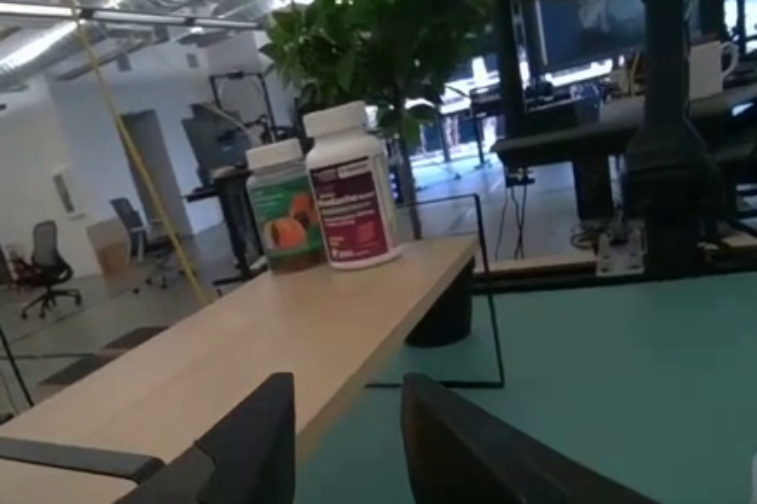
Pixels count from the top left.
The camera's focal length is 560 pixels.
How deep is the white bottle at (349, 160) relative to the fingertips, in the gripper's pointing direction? Roughly 350 mm ahead of the tips.
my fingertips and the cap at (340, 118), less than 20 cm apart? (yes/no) No
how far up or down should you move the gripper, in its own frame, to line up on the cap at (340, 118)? Shift 41 mm up.
